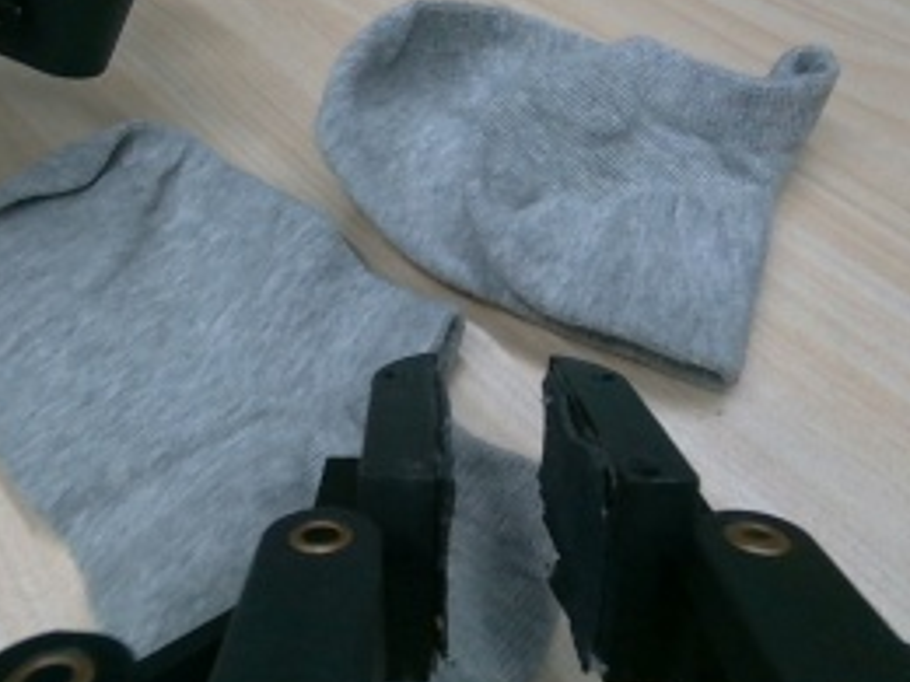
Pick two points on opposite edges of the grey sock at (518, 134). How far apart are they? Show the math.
Physical size ≈ 9.2 cm
Opposite edges: (335, 74), (767, 217)
Size in the image = √((767 − 335)² + (217 − 74)²) = 455 px
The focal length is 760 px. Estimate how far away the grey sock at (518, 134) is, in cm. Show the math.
Distance = focal length × physical size / size in the image = 760 × 9.2 / 455 = 15.4 cm
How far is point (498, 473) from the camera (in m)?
0.120
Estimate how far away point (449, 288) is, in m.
0.158
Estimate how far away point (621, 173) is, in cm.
15.9
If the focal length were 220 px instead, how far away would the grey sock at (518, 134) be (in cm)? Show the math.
Distance = focal length × physical size / size in the image = 220 × 9.2 / 455 = 4.4 cm
